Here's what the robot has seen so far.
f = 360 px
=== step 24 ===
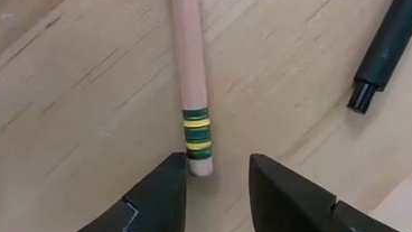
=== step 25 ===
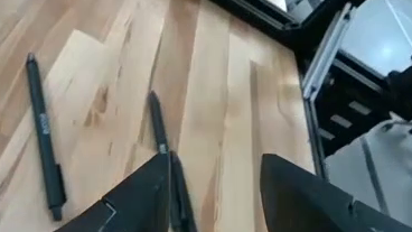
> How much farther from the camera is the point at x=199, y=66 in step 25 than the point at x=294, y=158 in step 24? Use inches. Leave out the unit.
13.4
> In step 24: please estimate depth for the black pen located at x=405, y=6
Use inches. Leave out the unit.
3.8
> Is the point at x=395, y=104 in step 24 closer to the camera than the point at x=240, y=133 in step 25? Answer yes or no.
yes
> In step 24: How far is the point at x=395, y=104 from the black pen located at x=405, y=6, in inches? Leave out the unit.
1.0
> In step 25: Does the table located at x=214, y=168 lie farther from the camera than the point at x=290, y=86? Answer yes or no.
no
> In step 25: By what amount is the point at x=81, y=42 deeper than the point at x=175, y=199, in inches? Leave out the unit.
1.9
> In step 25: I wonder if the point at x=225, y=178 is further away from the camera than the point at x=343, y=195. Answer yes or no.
yes
